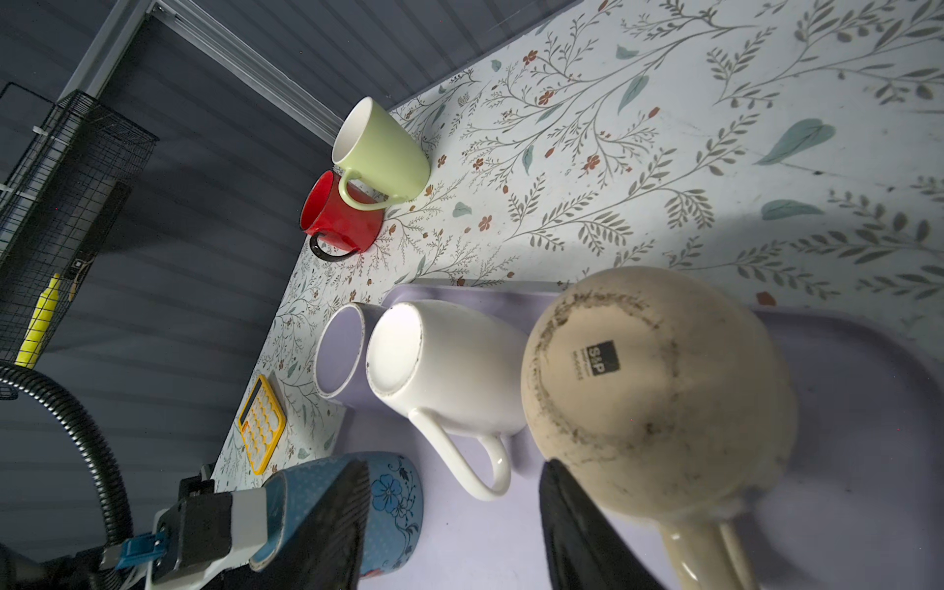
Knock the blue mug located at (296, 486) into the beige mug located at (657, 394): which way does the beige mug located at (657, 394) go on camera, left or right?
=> Right.
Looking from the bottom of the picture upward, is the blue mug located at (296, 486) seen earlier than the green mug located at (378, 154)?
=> Yes.
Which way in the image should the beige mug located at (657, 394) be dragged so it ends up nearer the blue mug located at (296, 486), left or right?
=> Left.
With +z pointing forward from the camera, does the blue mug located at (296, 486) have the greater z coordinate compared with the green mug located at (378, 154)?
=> No.
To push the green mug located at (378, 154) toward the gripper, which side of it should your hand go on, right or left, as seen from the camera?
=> Left.
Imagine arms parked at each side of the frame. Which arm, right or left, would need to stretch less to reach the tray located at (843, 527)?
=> Right.
